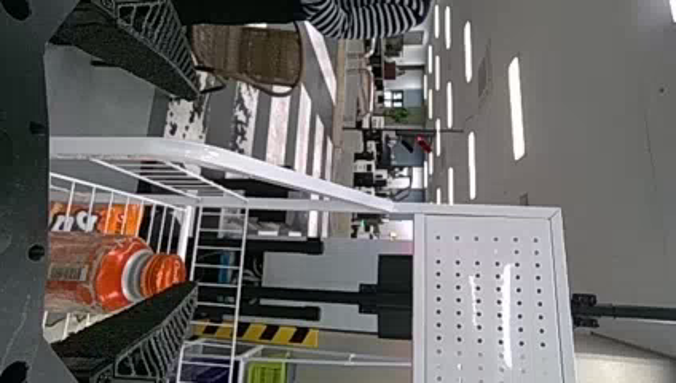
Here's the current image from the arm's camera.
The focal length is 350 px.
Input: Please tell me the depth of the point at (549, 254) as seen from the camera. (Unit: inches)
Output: The depth is 17.5 in.
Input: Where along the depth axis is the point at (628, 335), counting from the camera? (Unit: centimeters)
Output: Close to 207.6 cm.
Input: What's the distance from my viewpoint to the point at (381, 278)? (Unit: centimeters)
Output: I'd say 142.3 cm.
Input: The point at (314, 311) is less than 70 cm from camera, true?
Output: No
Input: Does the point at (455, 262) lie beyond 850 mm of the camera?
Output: No
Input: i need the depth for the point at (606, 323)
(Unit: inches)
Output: The camera is 87.5 in from the point at (606, 323).
